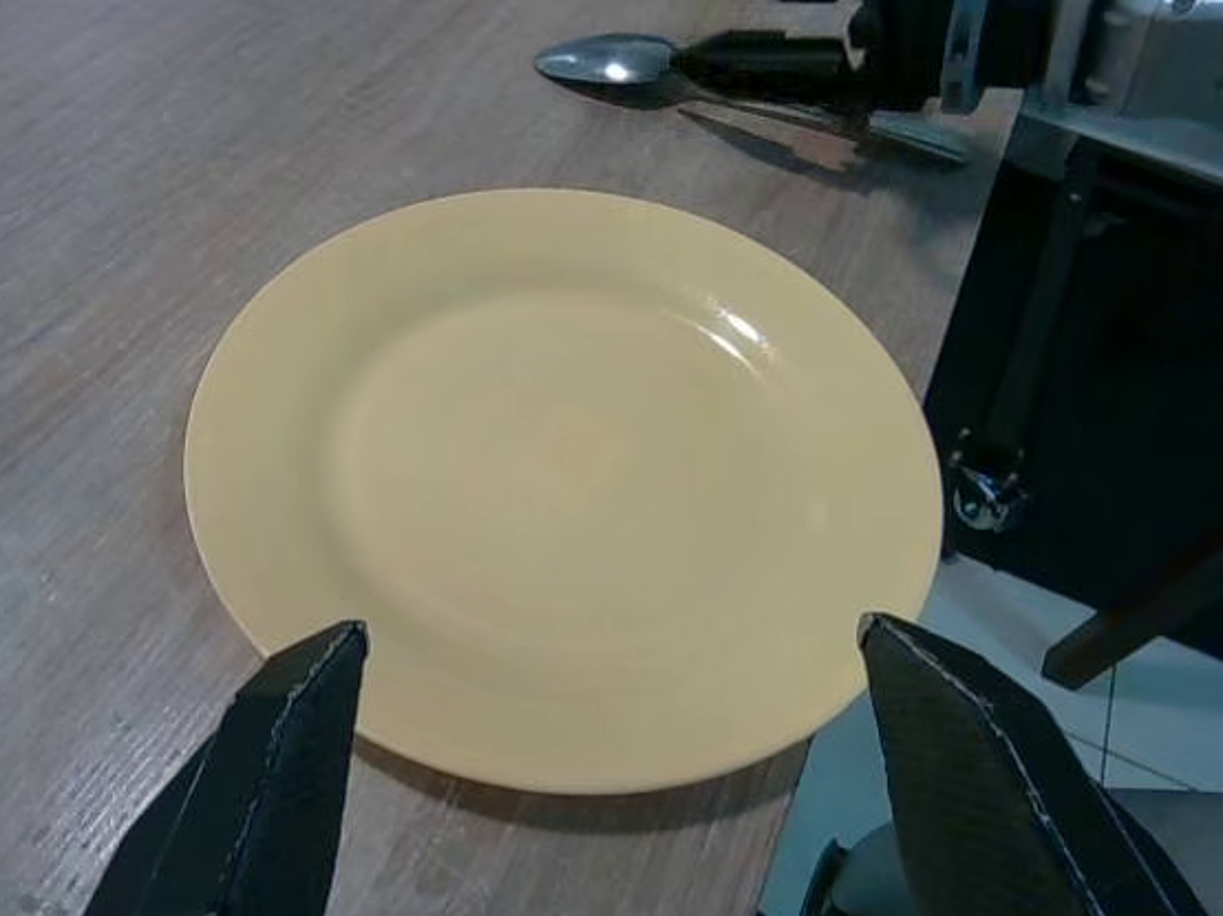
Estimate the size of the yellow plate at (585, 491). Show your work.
Real size ≈ 19.7 cm
Edges: (186, 491), (937, 491)
Size in the image = 937 - 186 = 751 px
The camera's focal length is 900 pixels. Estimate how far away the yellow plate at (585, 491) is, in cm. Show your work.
Depth = focal length × real size / size in the image = 900 × 19.7 / 751 = 23.6 cm
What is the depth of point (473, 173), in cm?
33.5
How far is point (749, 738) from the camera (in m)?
0.202
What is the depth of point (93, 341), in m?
0.272
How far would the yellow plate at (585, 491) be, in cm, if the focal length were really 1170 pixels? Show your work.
Depth = focal length × real size / size in the image = 1170 × 19.7 / 751 = 30.7 cm
